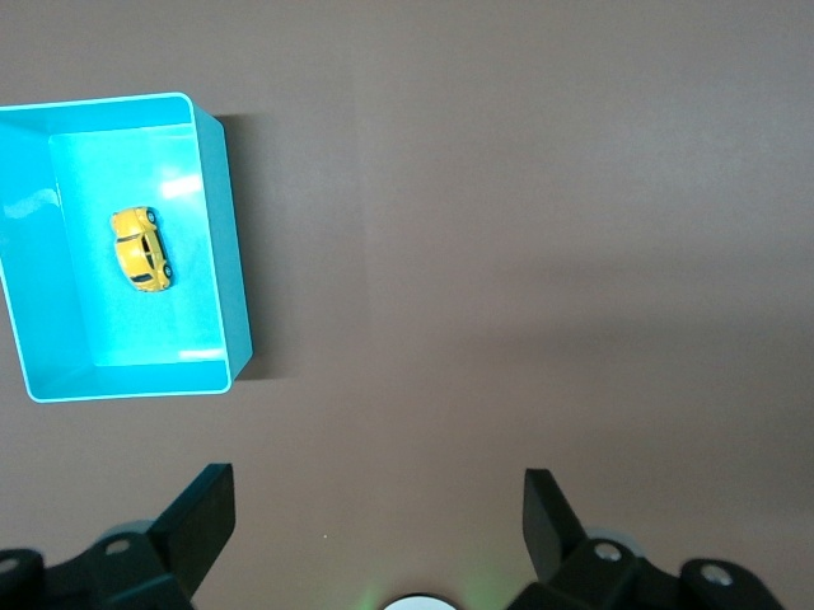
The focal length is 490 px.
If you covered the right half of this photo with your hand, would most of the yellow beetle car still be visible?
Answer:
yes
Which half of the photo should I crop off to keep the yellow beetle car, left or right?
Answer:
right
